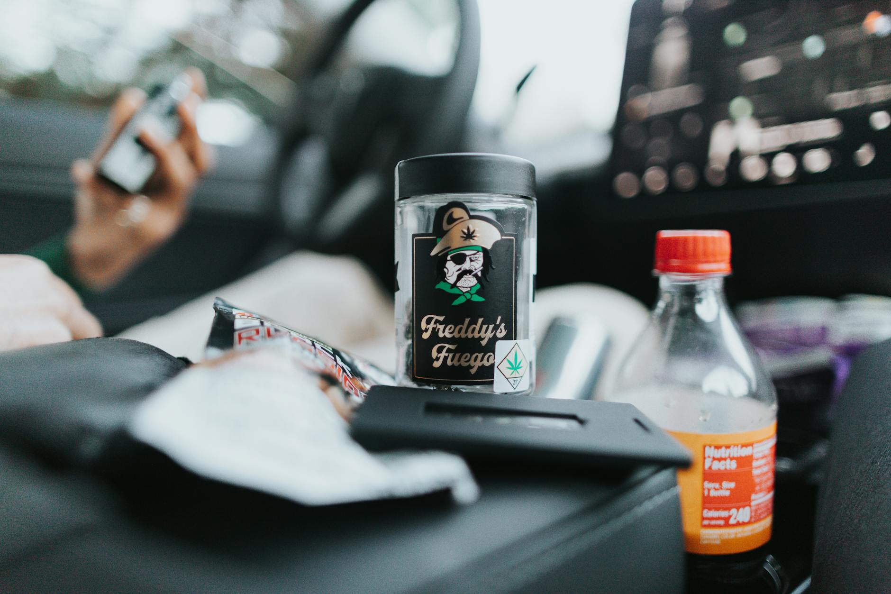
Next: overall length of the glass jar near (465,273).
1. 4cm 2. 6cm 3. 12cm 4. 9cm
3
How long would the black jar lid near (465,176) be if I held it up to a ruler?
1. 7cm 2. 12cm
1
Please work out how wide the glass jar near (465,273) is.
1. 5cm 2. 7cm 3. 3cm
2
